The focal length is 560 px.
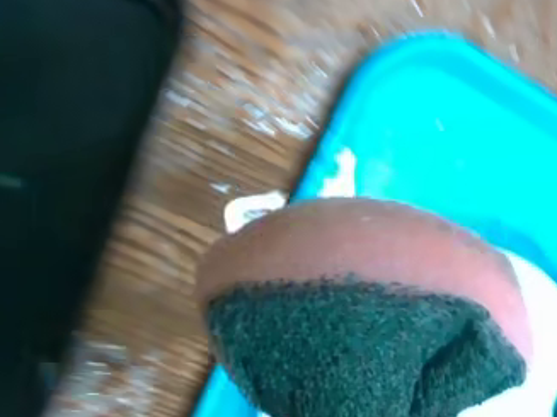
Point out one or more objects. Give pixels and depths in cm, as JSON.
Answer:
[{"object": "green-and-pink sponge", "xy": [353, 336], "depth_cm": 7.1}]

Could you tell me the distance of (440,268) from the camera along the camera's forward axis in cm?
7.6

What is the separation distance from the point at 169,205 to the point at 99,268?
0.138 ft

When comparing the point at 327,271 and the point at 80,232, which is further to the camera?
the point at 80,232

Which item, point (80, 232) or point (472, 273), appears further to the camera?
point (80, 232)

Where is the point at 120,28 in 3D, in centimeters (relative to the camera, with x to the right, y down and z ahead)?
(-6.8, -7.8, 25.4)

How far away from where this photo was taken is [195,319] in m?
0.270

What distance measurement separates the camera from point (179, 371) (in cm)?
27.1

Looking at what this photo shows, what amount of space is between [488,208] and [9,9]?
24.3 centimetres

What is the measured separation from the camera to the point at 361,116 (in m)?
0.274

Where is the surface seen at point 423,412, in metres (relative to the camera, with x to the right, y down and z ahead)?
(0.021, 0.030, 0.078)

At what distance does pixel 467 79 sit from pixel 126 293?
7.85 inches

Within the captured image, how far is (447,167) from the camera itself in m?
0.284

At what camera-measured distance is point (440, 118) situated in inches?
11.09

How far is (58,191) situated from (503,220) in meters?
0.222

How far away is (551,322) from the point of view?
0.964 feet

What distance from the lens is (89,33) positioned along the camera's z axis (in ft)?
0.829
